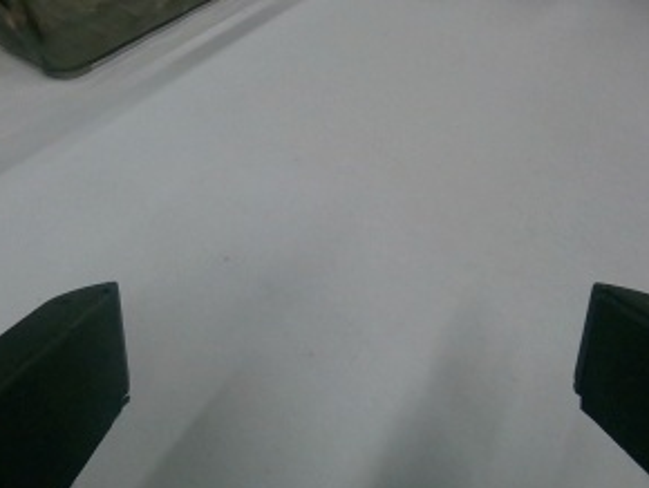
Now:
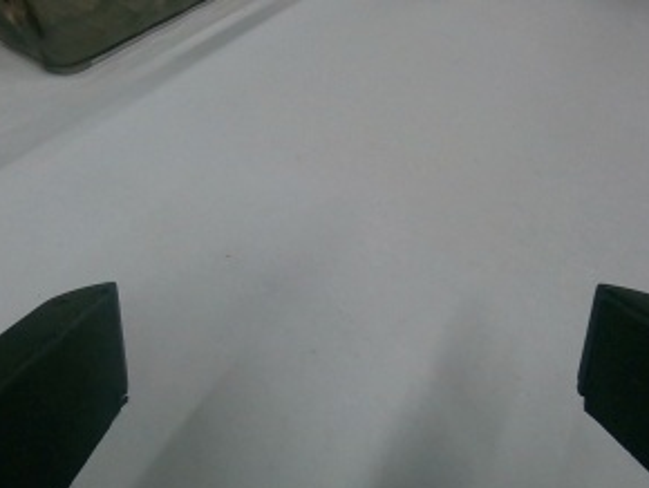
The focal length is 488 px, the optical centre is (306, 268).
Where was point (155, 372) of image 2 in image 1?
[155, 375]
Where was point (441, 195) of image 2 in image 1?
[440, 197]
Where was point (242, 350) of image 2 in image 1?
[241, 352]
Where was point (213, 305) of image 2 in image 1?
[212, 308]
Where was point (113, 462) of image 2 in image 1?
[113, 464]
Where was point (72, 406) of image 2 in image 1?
on the gripper
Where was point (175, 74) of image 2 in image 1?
[175, 78]
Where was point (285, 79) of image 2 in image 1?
[284, 81]
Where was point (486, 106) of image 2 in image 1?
[485, 107]
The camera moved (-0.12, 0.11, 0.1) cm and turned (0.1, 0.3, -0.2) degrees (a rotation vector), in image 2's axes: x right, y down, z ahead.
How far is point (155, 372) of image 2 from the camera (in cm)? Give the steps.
Match in image 1: (155, 375)
Lens distortion: small
Corrected for the turn = (155, 375) rotated by (-0.1, -0.3, 0.2) degrees = (152, 376)
Parallax in y = 376 - 372 = 4 px, too small to triangulate
Estimated depth ≈ 12.5 cm
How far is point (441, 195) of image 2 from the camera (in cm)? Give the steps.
Match in image 1: (440, 197)
Lens distortion: small
Corrected for the turn = (440, 197) rotated by (-0.1, -0.3, 0.2) degrees = (437, 198)
Parallax in x = 437 - 441 = -4 px, too small to triangulate
Estimated depth ≈ 17.6 cm
